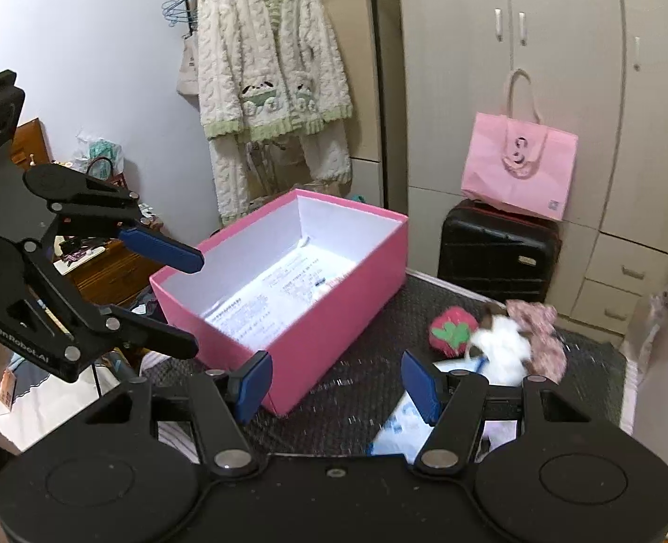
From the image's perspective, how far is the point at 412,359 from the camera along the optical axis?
0.400ft

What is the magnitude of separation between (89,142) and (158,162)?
0.38m

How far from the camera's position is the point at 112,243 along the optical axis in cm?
108.6

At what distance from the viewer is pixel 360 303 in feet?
1.39

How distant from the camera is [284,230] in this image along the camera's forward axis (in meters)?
0.58

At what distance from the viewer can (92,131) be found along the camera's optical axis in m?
1.15

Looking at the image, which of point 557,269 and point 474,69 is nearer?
point 474,69

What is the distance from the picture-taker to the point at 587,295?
40.30 inches

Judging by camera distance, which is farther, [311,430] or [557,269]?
[557,269]

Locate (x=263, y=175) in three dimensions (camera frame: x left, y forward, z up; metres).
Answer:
(0.356, 1.706, 0.483)

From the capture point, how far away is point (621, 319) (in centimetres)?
96.8

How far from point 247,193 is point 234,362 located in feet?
3.20

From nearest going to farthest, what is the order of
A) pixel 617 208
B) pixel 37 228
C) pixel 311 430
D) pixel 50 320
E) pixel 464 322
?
pixel 50 320 → pixel 37 228 → pixel 311 430 → pixel 464 322 → pixel 617 208

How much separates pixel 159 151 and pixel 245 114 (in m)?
0.66

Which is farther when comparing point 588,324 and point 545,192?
point 588,324

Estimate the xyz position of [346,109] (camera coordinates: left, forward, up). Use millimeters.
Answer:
(-46, 1193, 595)

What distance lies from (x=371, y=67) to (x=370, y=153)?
0.36 m

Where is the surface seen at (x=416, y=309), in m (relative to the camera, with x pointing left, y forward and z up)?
(-0.116, 0.484, -0.053)

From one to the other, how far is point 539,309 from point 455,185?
0.86m

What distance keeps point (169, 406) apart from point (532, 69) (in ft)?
3.66

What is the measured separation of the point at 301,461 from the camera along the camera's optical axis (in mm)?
59

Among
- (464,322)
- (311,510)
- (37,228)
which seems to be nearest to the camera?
(311,510)

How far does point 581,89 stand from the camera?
28.20 inches
